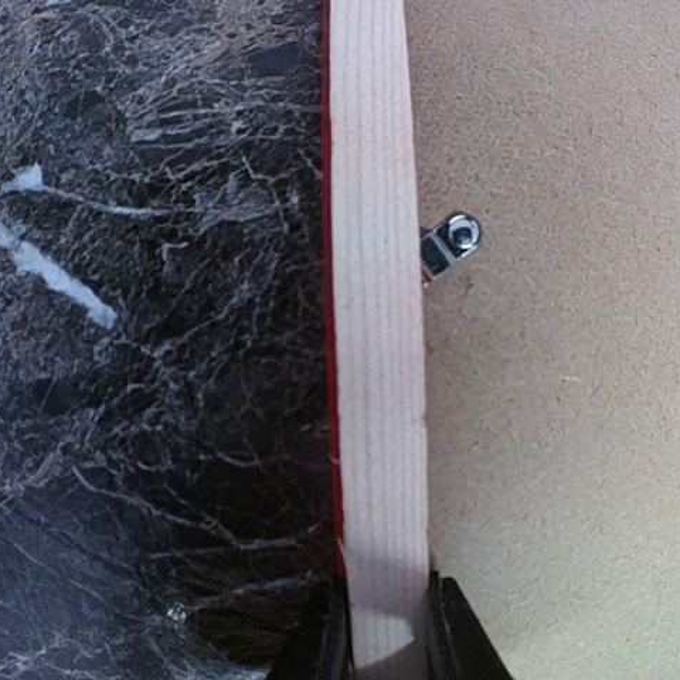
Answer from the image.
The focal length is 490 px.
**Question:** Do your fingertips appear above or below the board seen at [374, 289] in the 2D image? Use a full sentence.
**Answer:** In the 2D image, the fingertips are below the board seen at [374, 289].

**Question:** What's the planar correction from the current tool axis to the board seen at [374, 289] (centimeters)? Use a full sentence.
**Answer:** Aligning the claw with the board seen at [374, 289] in the end effector's frame takes 0.3 cm left and 5.9 cm up.

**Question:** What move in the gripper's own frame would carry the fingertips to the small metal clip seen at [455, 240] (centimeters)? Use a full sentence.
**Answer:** The displacement from the fingertips to the small metal clip seen at [455, 240] in the end-effector frame is 1.4 cm right, 6.6 cm up and 3.9 cm forward.

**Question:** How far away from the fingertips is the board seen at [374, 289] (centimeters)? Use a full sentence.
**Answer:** The board seen at [374, 289] lies roughly 6.4 cm from the fingertips.

